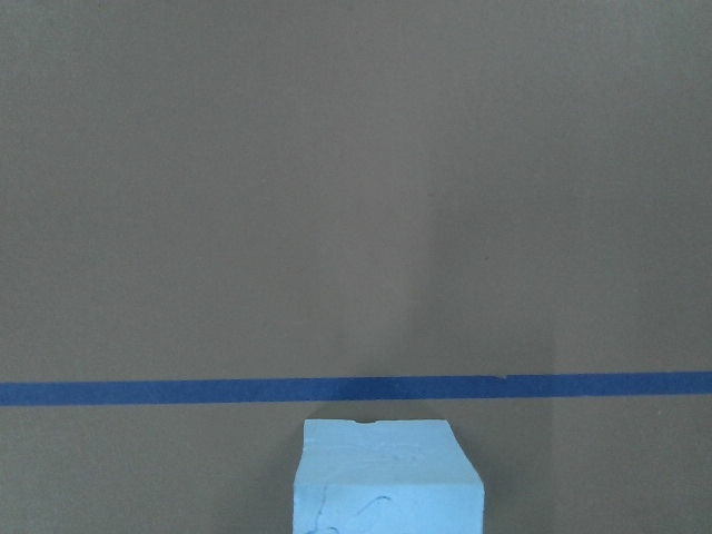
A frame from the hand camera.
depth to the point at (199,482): 22.0 centimetres.
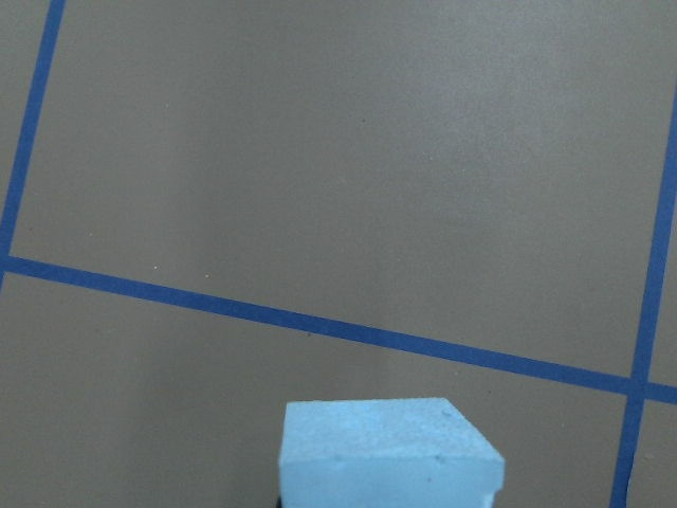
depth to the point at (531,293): 29.1 centimetres.
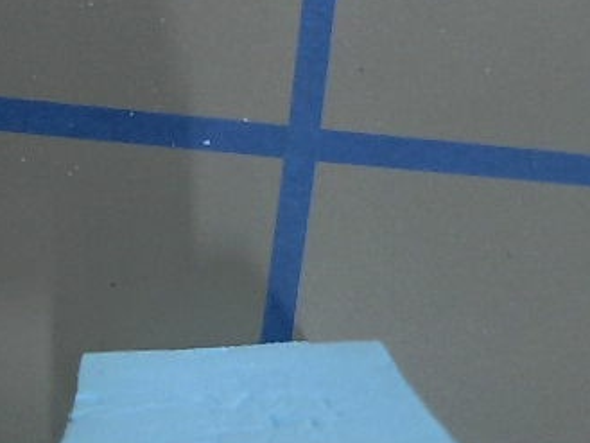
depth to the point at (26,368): 24.5 centimetres.
